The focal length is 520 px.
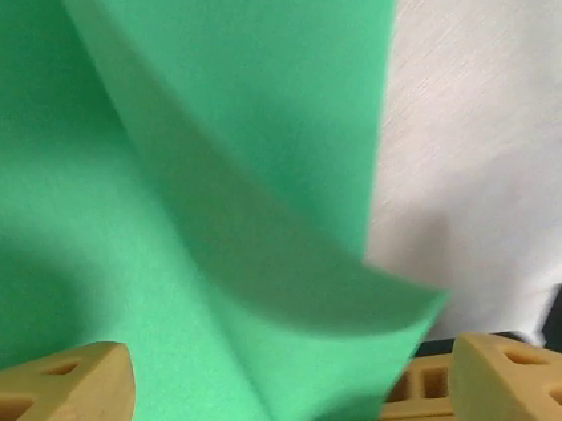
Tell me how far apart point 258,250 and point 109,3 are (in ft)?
0.19

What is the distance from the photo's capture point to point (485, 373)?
0.08 metres

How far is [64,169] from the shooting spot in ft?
0.28

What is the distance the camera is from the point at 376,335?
112 millimetres

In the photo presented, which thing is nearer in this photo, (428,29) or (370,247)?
(428,29)

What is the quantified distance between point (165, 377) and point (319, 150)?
0.204 ft

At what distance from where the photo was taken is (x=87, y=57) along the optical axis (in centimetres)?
8.1

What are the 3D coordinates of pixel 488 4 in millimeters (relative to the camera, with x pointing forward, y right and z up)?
(131, 54, 54)

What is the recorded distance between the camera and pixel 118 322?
106 millimetres

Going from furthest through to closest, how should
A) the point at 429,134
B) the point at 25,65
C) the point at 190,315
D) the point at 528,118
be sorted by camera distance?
the point at 528,118 > the point at 429,134 > the point at 190,315 > the point at 25,65

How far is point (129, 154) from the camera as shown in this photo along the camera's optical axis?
92mm

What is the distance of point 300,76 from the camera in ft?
0.35

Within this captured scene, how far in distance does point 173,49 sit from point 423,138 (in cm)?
7.6

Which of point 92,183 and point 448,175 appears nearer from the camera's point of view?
point 92,183

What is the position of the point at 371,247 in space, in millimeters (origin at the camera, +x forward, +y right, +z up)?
(144, 25, -10)

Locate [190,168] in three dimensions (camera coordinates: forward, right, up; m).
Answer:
(0.099, -0.017, 0.008)

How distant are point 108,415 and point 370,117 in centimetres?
8.3

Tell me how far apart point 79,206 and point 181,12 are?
0.04m

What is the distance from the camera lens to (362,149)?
126 millimetres

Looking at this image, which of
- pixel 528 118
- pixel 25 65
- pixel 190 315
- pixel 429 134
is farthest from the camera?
pixel 528 118

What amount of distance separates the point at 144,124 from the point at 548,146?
149 mm

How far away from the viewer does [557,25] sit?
153 mm

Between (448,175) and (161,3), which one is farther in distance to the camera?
(448,175)
